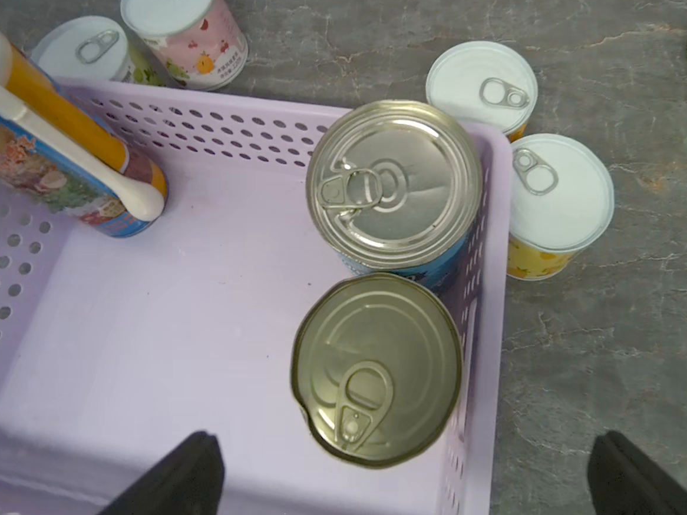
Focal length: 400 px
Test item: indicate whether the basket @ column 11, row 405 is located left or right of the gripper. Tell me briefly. It's left for the basket @ column 11, row 405.
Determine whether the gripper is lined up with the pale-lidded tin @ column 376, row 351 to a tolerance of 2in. Yes
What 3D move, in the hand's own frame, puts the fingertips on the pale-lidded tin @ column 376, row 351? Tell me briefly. The gripper should go 0.4in left, 1.2in down and 2.7in forward.
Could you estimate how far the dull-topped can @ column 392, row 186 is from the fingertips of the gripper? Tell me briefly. The gap is 4.7in.
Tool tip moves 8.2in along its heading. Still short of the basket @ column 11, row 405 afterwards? No
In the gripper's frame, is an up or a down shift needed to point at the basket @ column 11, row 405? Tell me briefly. The gripper should go down.
